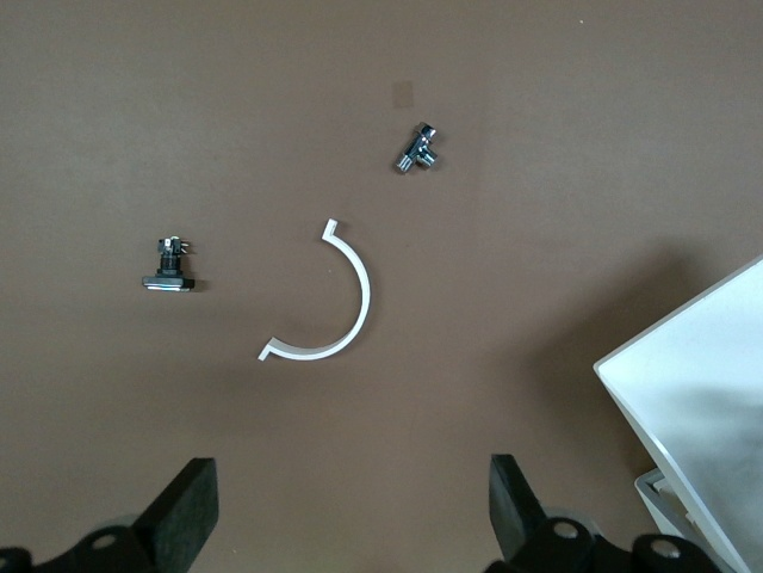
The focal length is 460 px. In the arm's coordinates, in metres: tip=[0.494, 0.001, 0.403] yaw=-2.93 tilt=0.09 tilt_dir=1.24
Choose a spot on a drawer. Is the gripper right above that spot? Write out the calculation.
Drawer: at (703, 370)
Where the gripper would land: (391, 288)
Error right in the picture: about 0.288 m
Error up in the picture: about -0.055 m
Picture right, in the arm's axes = (cos(yaw), sin(yaw)) = (cos(-2.93), sin(-2.93)) = (-0.978, -0.210)
Picture up, in the arm's axes = (-sin(yaw), cos(yaw)) = (0.210, -0.978)
Move = error right * picture right + error up * picture up = 0.288 * (-0.978, -0.210) + (-0.055) * (0.210, -0.978) = (-0.293, -0.007) m
New position = tip + move = (0.494, 0.001) + (-0.293, -0.007) = (0.201, -0.006) m
Length of the move = sqrt((-0.293)^2 + (-0.007)^2) = 0.293 m
Lined up (within 0.02 m)? 0.293 >= 0.02, so no
